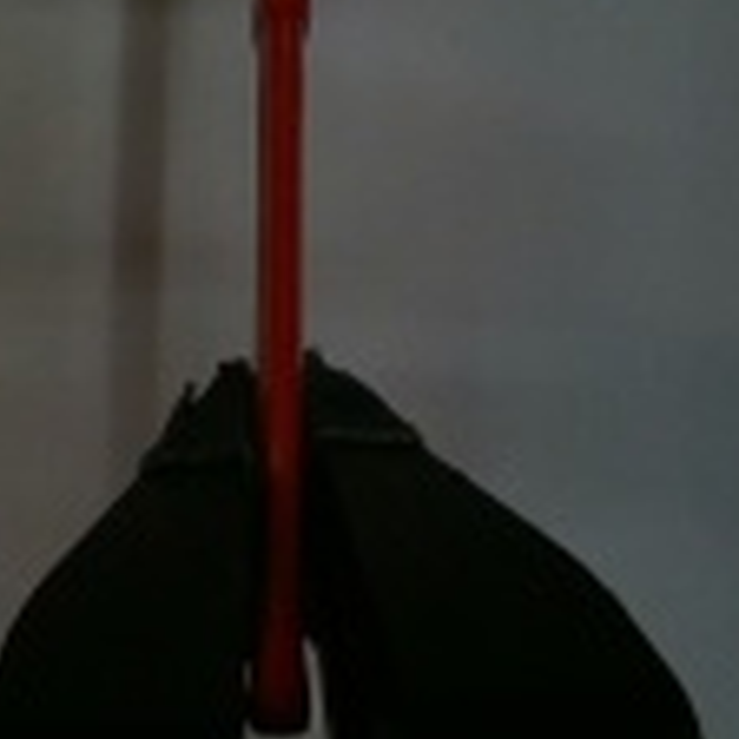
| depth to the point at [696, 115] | 199 mm |
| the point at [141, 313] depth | 195 mm |
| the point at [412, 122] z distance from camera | 196 mm |
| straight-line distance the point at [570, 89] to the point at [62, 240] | 98 mm |
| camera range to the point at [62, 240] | 194 mm |
